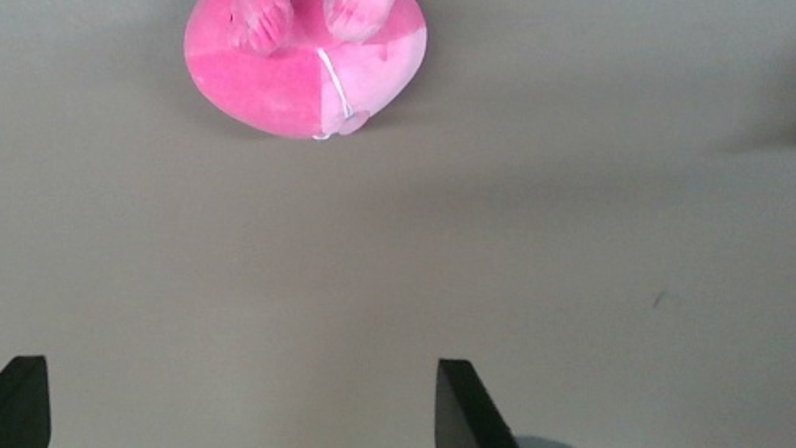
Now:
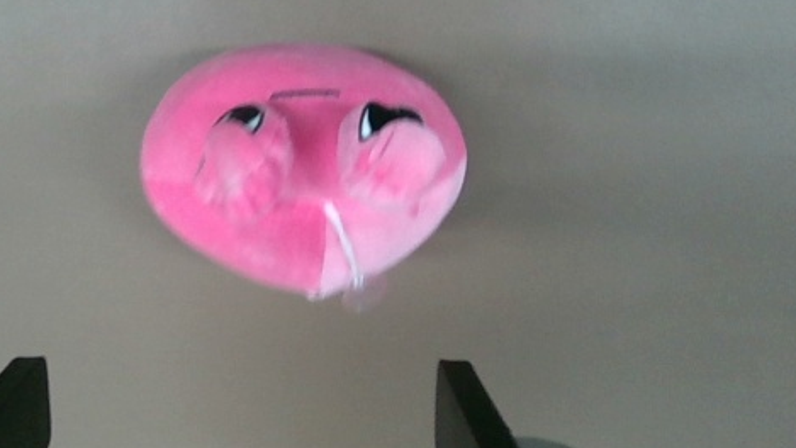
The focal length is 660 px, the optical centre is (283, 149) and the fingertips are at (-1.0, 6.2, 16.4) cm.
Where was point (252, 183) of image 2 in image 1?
[265, 20]
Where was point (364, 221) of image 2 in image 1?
[347, 61]
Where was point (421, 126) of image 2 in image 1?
out of view
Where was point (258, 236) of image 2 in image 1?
[273, 84]
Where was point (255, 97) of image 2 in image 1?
out of view
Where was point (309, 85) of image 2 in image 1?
out of view
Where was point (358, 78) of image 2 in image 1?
out of view
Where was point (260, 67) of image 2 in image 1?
out of view
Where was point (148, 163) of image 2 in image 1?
[190, 47]
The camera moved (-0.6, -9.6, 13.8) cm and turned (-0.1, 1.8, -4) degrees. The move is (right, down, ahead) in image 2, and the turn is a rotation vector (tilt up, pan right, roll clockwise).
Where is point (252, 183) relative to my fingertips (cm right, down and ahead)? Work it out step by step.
Match in image 1: (265, 20)
Lens distortion: small
Corrected for the turn = (265, 20) rotated by (0.1, -1.8, 4) degrees = (253, 17)
Shift in y = 17 − 183 = -166 px
Pixels from centre = 17 − 149 = -132 px
Depth = (focal length × move down − pixels from centre × move ahead) / shift = (660 × (-9.6) − (-132) × 13.8) / (-166) = (-6336 − (-1821.6)) / (-166) = -4514.4 / (-166) = 27.2 cm
Right of the camera = (x − centre x) × depth / focal length = (252 − 283) × 27.2 / 660 = -1.3 cm
Down from the camera = (y − centre y) × depth / focal length = (183 − 149) × 27.2 / 660 = 1.4 cm
Offset = (right, down, depth) − fingertips = (-1.3, 1.4, 27.2) − (-1.0, 6.2, 16.4) = (-0.3, -4.8, 10.8) cm
Between the fingers? no
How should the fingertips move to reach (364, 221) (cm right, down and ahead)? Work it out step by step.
Match in image 1: (347, 61)
Lens distortion: small
Corrected for the turn = (347, 61) rotated by (0.1, -1.8, 4) degrees = (332, 64)
Shift in y = 64 − 221 = -157 px
Pixels from centre = 64 − 149 = -85 px
Depth = (focal length × move down − pixels from centre × move ahead) / shift = (660 × (-9.6) − (-85) × 13.8) / (-157) = (-6336 − (-1173)) / (-157) = -5163 / (-157) = 32.9 cm
Right of the camera = (x − centre x) × depth / focal length = (364 − 283) × 32.9 / 660 = 4.0 cm
Down from the camera = (y − centre y) × depth / focal length = (221 − 149) × 32.9 / 660 = 3.6 cm
Offset = (right, down, depth) − fingertips = (4.0, 3.6, 32.9) − (-1.0, 6.2, 16.4) = (5.0, -2.6, 16.5) cm
Between the fingers? no
